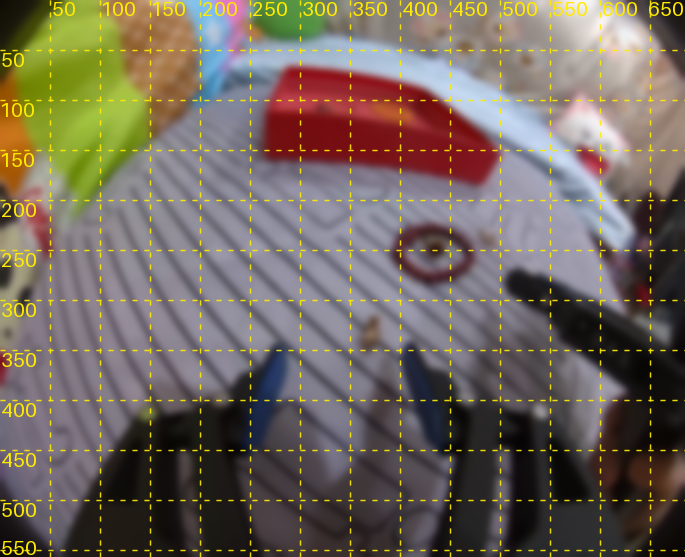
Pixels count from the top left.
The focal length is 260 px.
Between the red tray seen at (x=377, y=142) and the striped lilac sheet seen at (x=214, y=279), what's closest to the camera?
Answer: striped lilac sheet
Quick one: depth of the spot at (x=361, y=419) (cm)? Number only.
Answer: 11.3
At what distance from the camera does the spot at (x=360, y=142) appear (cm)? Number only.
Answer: 21.1
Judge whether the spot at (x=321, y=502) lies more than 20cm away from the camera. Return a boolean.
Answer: False
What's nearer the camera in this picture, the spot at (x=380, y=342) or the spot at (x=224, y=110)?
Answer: spot at (x=380, y=342)
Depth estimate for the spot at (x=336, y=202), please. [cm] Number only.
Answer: 19.5
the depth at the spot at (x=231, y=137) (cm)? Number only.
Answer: 23.3
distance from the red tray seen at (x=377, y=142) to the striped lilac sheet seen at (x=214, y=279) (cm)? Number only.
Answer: 17.6
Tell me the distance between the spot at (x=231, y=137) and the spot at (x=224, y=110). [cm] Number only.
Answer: 10.0
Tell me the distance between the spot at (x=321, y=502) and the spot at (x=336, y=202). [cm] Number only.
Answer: 19.2
